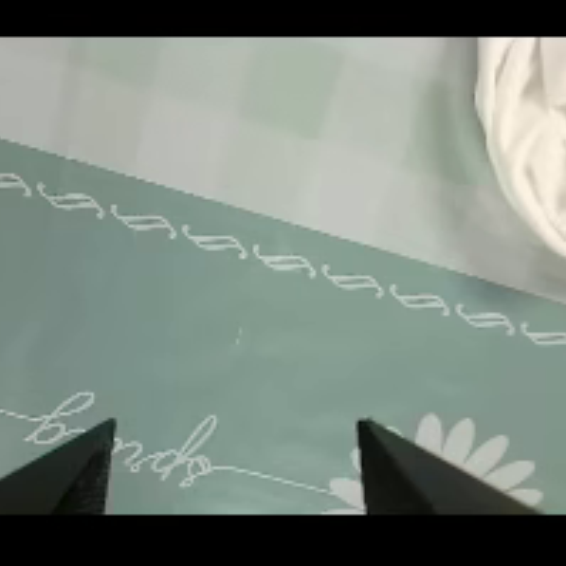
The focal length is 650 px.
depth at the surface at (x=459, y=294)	0.337m.
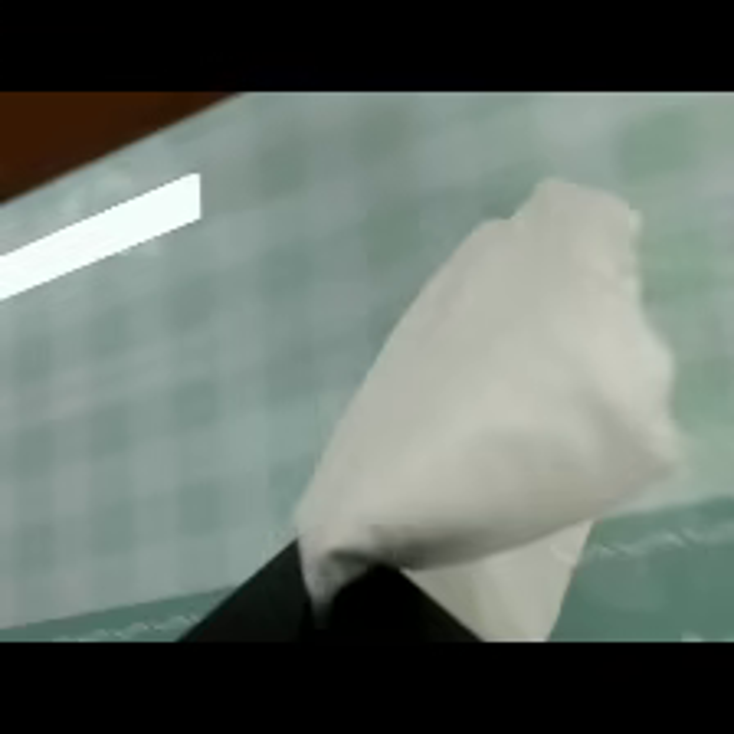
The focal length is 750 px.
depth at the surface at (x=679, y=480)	0.402m.
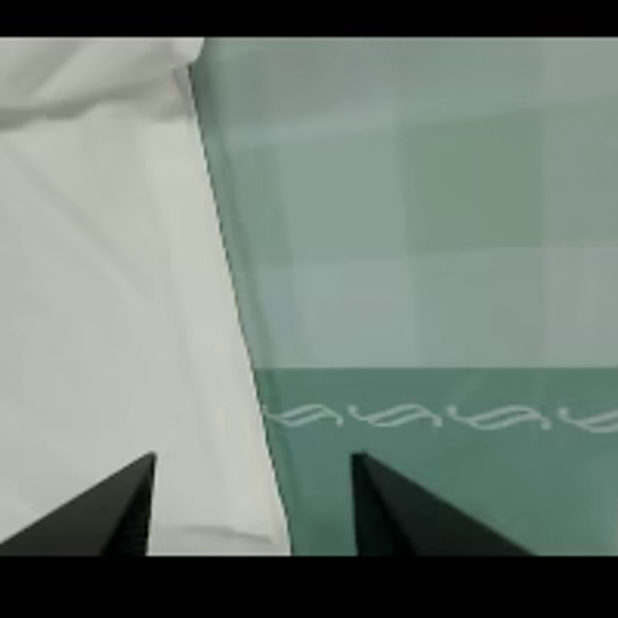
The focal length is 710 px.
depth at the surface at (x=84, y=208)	0.266m.
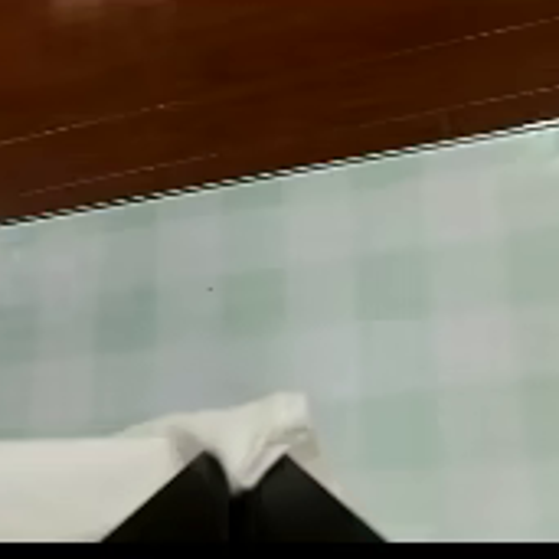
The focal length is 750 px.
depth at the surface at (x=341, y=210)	0.429m.
